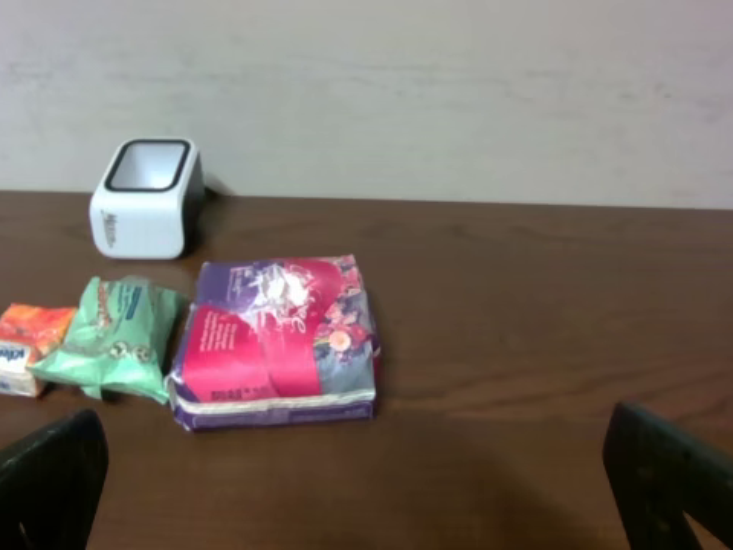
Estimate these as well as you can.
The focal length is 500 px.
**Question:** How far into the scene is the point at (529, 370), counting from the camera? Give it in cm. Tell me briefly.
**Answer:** Somewhere near 35.9cm.

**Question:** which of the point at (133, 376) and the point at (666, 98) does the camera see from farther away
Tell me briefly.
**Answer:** The point at (666, 98).

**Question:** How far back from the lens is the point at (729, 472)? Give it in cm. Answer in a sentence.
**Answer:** The camera is 6.9cm from the point at (729, 472).

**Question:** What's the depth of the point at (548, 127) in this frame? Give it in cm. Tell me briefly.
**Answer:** Somewhere near 56.8cm.

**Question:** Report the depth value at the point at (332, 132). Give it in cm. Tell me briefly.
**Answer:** Estimated at 56.6cm.

